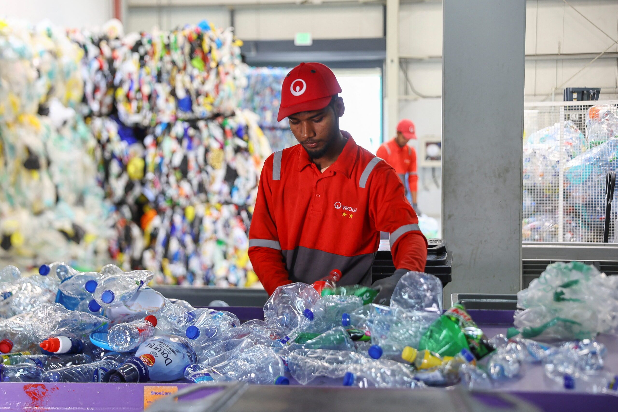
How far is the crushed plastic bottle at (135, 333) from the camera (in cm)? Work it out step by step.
Opposite edges: (107, 337), (157, 323)
Actual size ≈ 15.0 cm
Apparent size = √((157 − 107)² + (337 − 323)²) = 52 px
Focal length ≈ 500 px
Depth = focal length × actual size / apparent size = 500 × 15.0 / 52 = 144.2 cm
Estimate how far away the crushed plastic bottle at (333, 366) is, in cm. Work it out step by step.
Opposite edges: (290, 374), (370, 359)
Actual size ≈ 21.5 cm
Apparent size = √((370 − 290)² + (374 − 359)²) = 81 px
Depth = focal length × actual size / apparent size = 500 × 21.5 / 81 = 132.7 cm
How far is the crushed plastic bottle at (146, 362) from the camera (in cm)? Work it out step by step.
Opposite edges: (103, 380), (196, 354)
Actual size ≈ 25.5 cm
Apparent size = √((196 − 103)² + (380 − 354)²) = 97 px
Depth = focal length × actual size / apparent size = 500 × 25.5 / 97 = 131.4 cm
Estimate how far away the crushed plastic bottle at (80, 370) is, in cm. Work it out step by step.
Opposite edges: (41, 380), (120, 364)
Actual size ≈ 21.8 cm
Apparent size = √((120 − 41)² + (380 − 364)²) = 81 px
Depth = focal length × actual size / apparent size = 500 × 21.8 / 81 = 134.6 cm
